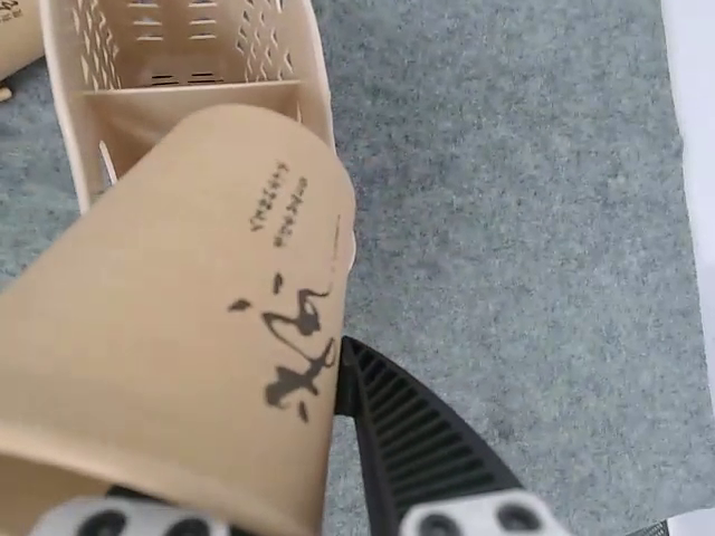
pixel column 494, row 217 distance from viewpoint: 14 inches.
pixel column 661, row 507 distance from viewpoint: 15 inches.
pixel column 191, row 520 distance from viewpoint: 3 inches.
